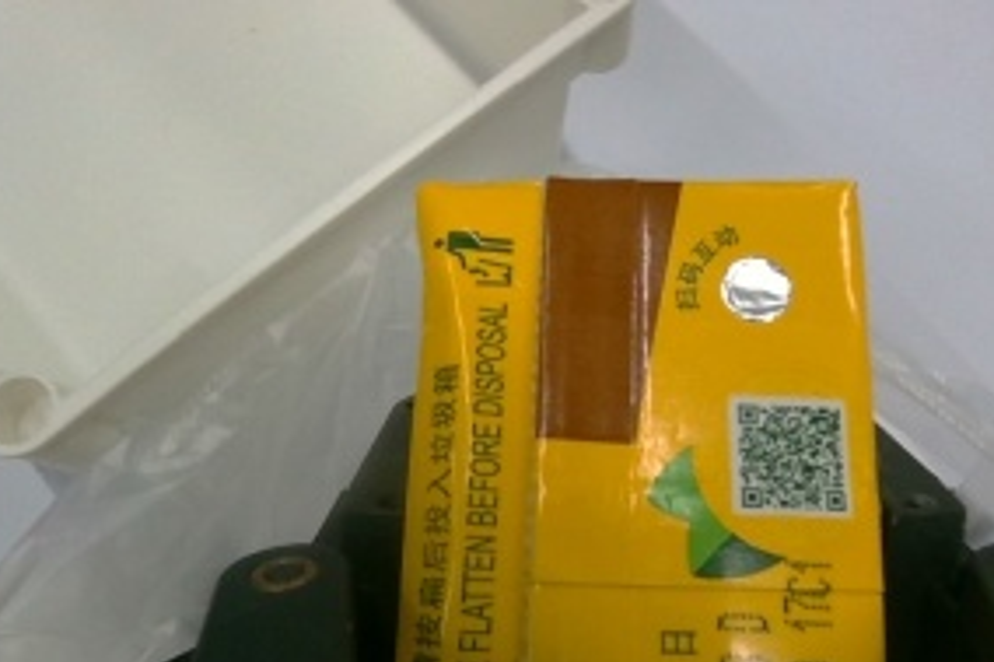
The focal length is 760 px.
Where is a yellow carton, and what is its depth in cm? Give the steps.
Location: (642, 660)
Endpoints: (411, 511), (876, 511)
Apparent size = 876 − 411 = 465 px
True size ≈ 4.5 cm
Distance = focal length × true size / apparent size = 760 × 4.5 / 465 = 7.4 cm
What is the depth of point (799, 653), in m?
0.070
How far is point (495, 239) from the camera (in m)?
0.079
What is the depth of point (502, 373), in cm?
7.7
